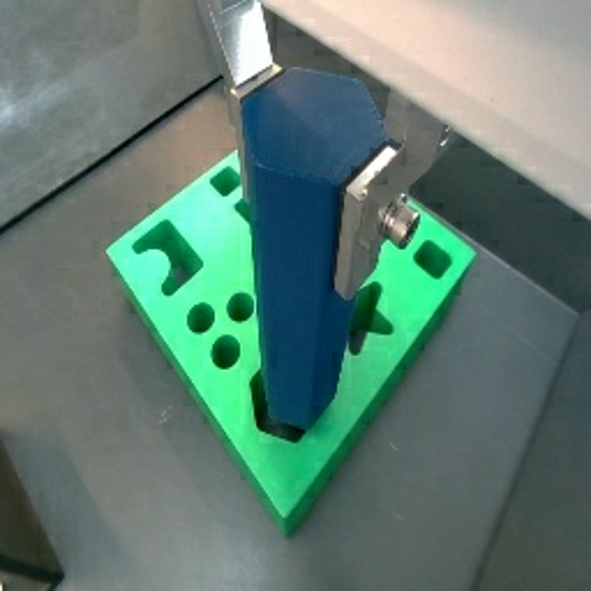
Question: How much farther off is point (197, 144) than point (522, 234)?
Answer: Approx. 12 centimeters.

Question: How much farther off is point (61, 490) than point (292, 499)?
Answer: Approx. 5 centimeters.

Question: How much farther off is point (345, 541) than point (479, 128)?
Answer: Approx. 18 centimeters.

